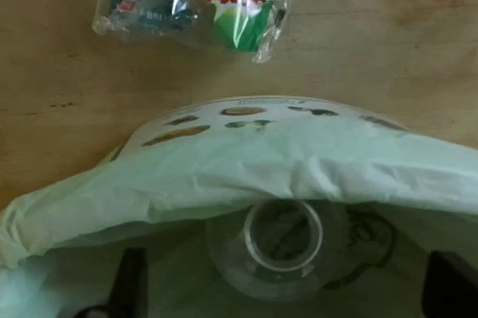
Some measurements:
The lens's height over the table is 376mm.
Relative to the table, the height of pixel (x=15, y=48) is 0mm.
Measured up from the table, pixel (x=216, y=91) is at 0mm.
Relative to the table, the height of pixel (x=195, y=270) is 103mm.
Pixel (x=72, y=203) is 206mm above the table.
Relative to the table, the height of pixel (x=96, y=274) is 157mm.
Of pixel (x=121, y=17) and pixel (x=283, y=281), pixel (x=283, y=281) is higher.
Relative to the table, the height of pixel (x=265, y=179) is 208mm.
